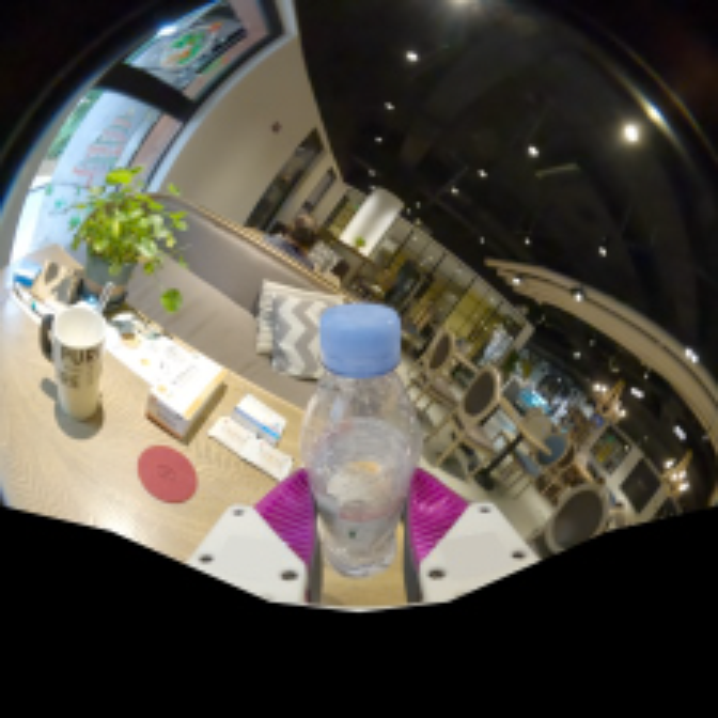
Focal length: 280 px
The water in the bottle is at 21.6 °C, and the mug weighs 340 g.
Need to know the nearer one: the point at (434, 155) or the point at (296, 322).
The point at (296, 322)
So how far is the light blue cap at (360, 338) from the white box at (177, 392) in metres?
Approx. 0.38 m
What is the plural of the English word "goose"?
The plural of "goose" is "geese".
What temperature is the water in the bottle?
The water in the bottle is at 21.6 °C.
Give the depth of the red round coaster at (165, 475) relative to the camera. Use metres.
Approx. 0.27 m
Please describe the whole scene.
A wide-angle view shows a gripper holding a clear bottle near a wooden table with a mug, a leafy potted plant, small boxes and a round red coaster. Behind the table is a long padded bench with a zigzag-patterned cushion. Further back there are chairs and tables under a dark ceiling with many small lights.
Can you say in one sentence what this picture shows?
A gripper with purple pads holds a clear plastic bottle with a blue cap over a wooden table in a café-like room.
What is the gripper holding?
A clear plastic bottle
